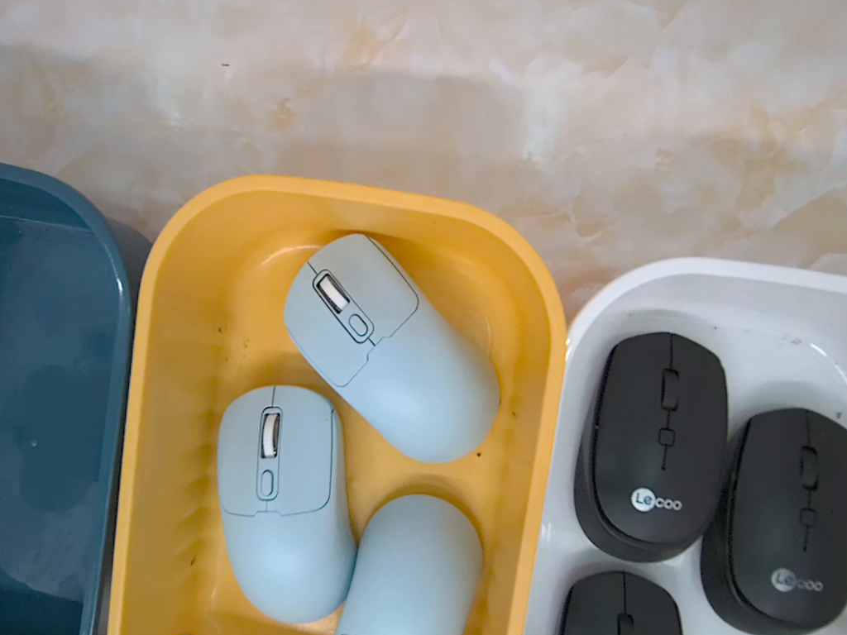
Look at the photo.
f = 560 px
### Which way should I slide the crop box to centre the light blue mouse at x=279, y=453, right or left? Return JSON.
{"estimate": "left"}

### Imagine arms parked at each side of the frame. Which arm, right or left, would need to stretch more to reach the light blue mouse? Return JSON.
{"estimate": "right"}

